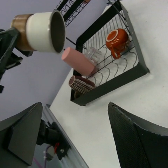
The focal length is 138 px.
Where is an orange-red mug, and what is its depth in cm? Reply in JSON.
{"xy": [117, 38], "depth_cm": 45.5}
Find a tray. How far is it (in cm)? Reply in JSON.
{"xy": [136, 72], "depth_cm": 38.0}
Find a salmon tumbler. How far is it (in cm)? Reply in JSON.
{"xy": [78, 61], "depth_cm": 55.6}
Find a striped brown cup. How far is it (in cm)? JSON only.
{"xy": [82, 84], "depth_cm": 49.4}
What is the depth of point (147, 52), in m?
0.433
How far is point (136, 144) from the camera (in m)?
0.081
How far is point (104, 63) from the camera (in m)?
0.549
